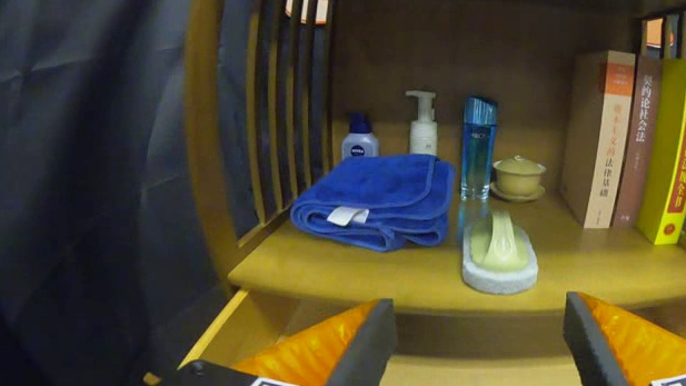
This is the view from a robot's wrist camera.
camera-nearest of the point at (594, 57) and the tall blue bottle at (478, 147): the point at (594, 57)
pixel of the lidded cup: (519, 176)
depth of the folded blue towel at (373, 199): 17.3 inches
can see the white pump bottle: true
